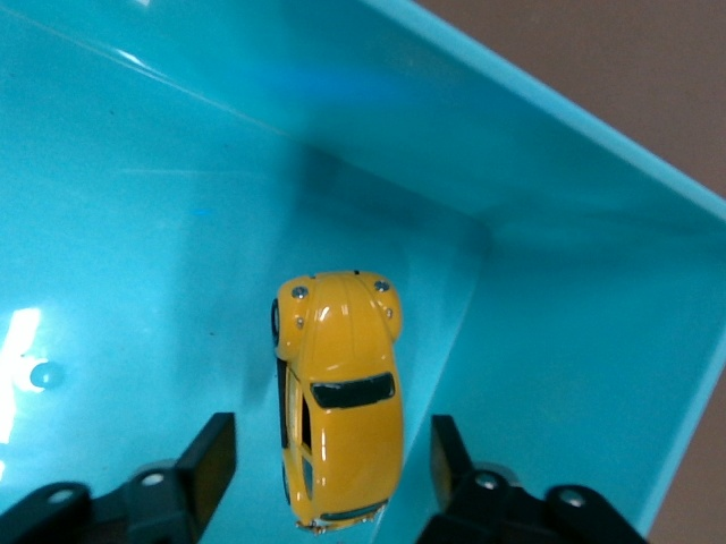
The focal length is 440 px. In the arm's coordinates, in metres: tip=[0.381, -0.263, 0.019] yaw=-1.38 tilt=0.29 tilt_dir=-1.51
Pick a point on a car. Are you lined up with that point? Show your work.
Car: at (342, 396)
Going straight down, the gripper lands at: (336, 433)
Error right in the image ≈ 0.000 m
Error up in the image ≈ 0.018 m
Image right, in the arm's axes = (cos(yaw), sin(yaw)) = (cos(-1.38), sin(-1.38)) = (0.190, -0.982)
Image up, in the arm's axes = (-sin(yaw), cos(yaw)) = (0.982, 0.190)
Move = error right · image right + error up · image up = 0.000 · (0.190, -0.982) + 0.018 · (0.982, 0.190) = (0.018, 0.003) m
New position = tip + move = (0.381, -0.263) + (0.018, 0.003) = (0.399, -0.260) m
Distance to move = √(0.018² + 0.003²) = 0.018 m
Lined up (within 0.02 m)? 0.018 < 0.02, so yes
